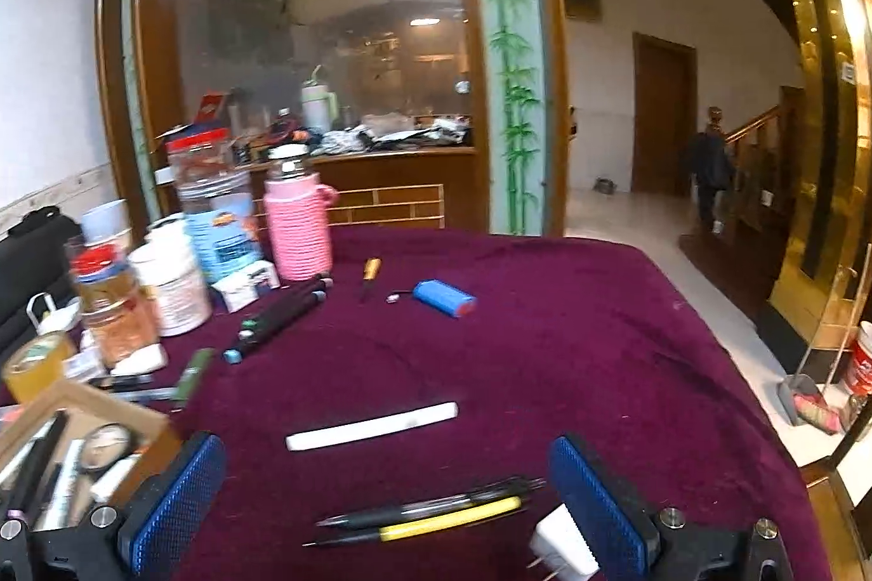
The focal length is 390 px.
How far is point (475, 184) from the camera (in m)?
1.132
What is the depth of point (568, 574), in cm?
15.8
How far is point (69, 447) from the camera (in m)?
0.261
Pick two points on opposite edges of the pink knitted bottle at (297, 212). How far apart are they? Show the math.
Real size ≈ 8.2 cm
Endpoints: (265, 209), (326, 215)
Size in the image = √((326 - 265)² + (215 - 209)²) = 61 px
